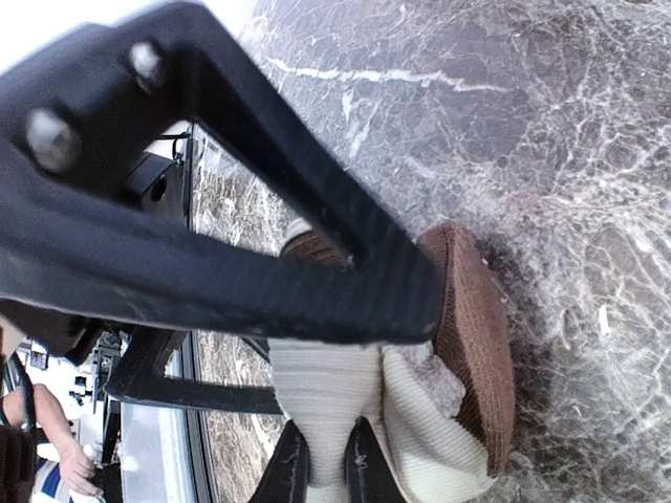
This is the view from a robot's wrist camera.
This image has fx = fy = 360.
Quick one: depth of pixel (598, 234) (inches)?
2.5 in or so.

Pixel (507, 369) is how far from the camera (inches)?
Its depth is about 2.7 in.

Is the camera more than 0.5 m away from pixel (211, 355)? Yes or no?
No.

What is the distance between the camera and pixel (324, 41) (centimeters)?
The camera is 20.4 cm from pixel (324, 41).

